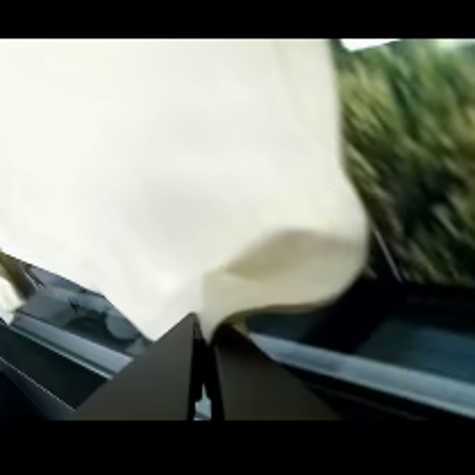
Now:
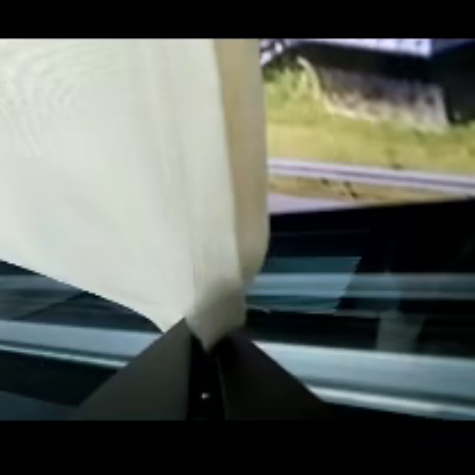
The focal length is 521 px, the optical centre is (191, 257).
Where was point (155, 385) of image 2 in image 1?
on the gripper
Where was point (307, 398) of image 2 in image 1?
on the gripper
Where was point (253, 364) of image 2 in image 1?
on the gripper
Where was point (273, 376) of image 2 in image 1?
on the gripper
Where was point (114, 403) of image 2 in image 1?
on the gripper
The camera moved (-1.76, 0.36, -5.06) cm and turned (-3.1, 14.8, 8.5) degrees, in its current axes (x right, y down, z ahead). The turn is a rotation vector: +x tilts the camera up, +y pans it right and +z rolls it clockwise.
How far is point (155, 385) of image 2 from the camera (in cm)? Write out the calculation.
Match in image 1: it moves with the camera, so can't triangulate
Depth ≈ 11.3 cm
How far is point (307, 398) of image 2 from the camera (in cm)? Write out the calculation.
Match in image 1: it moves with the camera, so can't triangulate
Depth ≈ 10.8 cm
